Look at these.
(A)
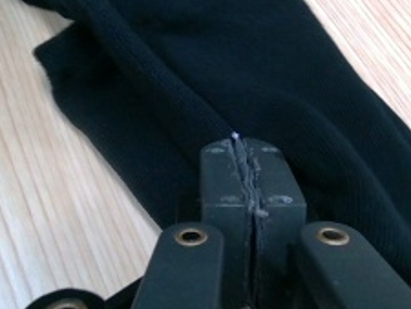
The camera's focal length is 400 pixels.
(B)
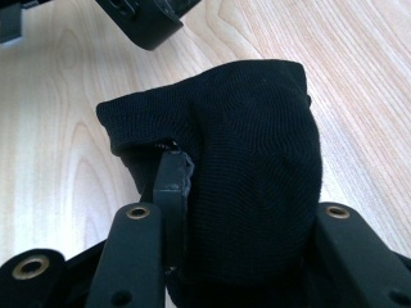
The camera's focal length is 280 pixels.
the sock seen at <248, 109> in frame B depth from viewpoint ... 3.1 inches.
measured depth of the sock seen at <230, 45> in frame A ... 4.9 inches.
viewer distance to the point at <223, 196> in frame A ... 3.0 inches.
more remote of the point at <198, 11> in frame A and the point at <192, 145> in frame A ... The point at <198, 11> in frame A.
